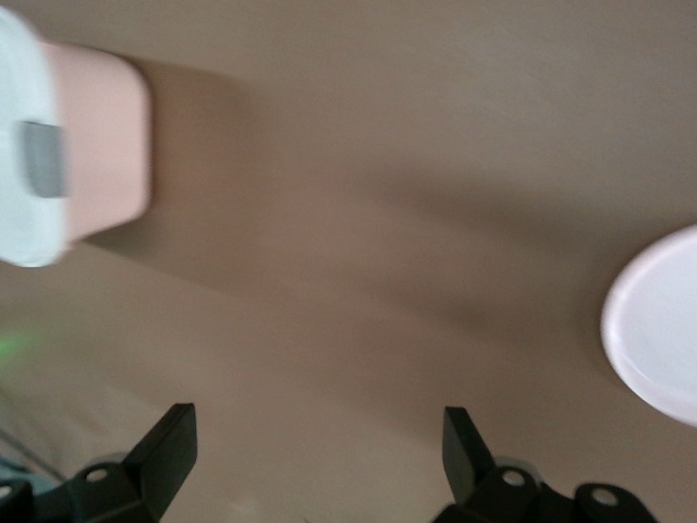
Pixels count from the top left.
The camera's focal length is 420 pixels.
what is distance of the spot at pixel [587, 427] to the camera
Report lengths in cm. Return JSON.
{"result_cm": 42.7}
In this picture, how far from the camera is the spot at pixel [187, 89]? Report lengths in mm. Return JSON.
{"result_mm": 481}
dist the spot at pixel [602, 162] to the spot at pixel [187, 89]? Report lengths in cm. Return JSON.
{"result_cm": 43.7}
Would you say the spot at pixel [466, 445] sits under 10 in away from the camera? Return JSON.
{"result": true}
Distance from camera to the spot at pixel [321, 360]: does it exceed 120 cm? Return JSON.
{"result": false}
